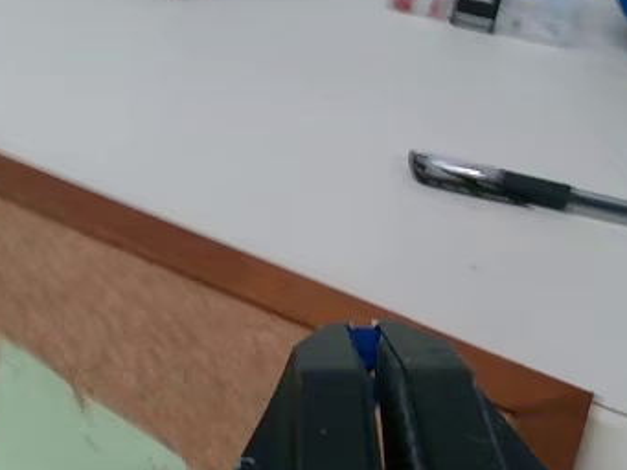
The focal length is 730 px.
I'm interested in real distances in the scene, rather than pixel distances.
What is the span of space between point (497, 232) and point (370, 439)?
19.7 centimetres

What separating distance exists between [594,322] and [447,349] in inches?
6.17

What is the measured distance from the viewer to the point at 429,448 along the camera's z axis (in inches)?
2.62

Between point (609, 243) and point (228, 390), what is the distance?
0.151 m

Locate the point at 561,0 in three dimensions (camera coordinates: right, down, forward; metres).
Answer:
(0.134, -0.126, 0.399)

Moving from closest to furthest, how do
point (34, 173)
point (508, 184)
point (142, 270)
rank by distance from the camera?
point (142, 270) < point (34, 173) < point (508, 184)

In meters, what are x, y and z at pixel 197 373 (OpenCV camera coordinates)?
(-0.030, 0.037, 0.188)

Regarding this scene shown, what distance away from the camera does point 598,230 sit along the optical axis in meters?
0.265

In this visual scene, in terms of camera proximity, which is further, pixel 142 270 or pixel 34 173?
pixel 34 173

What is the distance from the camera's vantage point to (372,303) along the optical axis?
0.215m

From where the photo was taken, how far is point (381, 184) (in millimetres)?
266

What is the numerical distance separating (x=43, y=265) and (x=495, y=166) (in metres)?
0.169

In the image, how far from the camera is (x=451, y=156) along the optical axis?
0.285m

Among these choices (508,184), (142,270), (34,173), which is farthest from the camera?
(508,184)

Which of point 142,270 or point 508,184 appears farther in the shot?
point 508,184

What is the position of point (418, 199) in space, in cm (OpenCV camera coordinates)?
(3.8, -1.3, 26.5)

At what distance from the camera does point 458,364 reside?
0.079m

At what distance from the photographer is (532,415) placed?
0.614 ft

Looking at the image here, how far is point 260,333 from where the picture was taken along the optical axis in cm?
20.3

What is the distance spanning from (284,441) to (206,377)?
122mm

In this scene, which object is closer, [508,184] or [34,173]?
[34,173]

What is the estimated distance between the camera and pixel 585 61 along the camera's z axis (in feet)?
1.225

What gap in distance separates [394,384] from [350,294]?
0.137m
